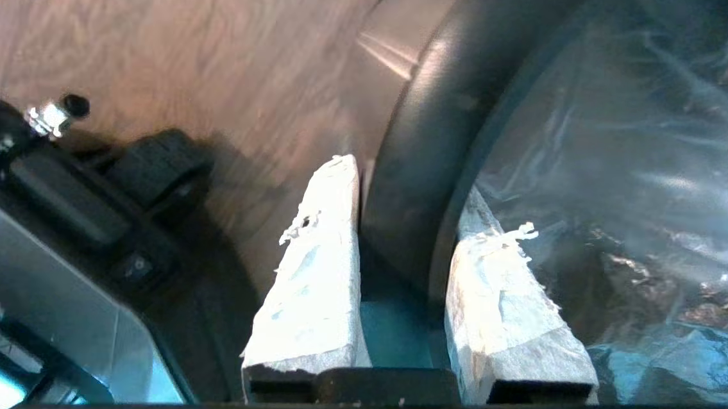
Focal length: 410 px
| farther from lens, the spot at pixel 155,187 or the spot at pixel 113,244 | The spot at pixel 155,187. |
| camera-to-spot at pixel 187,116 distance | 497 millimetres. |
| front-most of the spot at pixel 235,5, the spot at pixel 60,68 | The spot at pixel 235,5. |
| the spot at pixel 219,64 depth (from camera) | 464 millimetres. |
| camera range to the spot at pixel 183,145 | 450 millimetres. |
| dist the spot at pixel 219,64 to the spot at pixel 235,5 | 66 millimetres. |
